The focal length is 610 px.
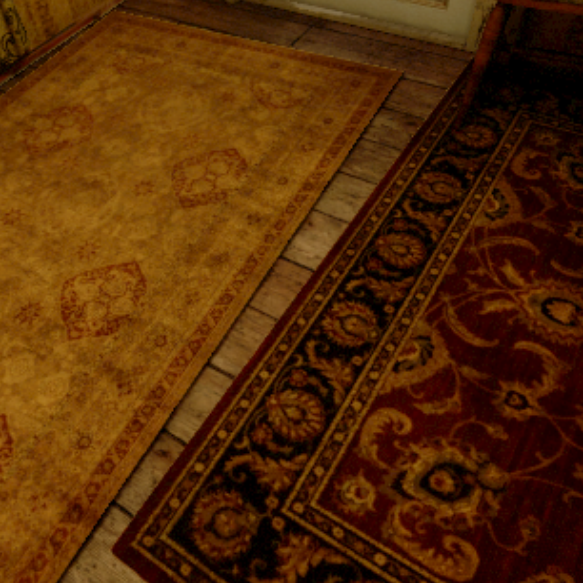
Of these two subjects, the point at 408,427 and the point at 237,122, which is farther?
the point at 237,122

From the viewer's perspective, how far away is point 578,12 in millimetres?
2034

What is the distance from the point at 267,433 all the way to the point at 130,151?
54.0 inches

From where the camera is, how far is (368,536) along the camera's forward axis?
5.04ft

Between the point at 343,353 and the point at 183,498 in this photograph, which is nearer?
the point at 183,498

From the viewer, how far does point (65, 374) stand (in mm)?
1790

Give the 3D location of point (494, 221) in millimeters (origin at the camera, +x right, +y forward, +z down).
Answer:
(681, 2195, -245)

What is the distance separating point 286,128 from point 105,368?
129 centimetres

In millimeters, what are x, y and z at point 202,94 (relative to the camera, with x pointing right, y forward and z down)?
(-412, 2699, -898)

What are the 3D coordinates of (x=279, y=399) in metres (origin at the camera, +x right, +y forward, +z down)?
(-0.05, 1.76, 0.30)

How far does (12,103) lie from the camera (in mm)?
2682

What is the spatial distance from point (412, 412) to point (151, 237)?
1061mm

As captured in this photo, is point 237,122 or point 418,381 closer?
point 418,381

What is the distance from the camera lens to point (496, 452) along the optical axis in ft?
5.50

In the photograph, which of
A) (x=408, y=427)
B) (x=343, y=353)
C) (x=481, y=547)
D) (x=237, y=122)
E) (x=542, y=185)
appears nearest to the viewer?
(x=481, y=547)

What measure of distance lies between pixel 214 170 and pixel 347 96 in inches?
28.6

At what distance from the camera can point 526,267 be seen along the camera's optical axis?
6.78 feet

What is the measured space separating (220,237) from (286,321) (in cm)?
43

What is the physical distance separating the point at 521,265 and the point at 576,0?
2.79ft

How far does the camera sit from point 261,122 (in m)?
2.56

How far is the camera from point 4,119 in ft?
8.56

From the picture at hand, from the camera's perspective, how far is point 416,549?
152cm

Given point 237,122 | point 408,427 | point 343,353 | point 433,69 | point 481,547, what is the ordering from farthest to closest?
point 433,69 > point 237,122 > point 343,353 > point 408,427 > point 481,547
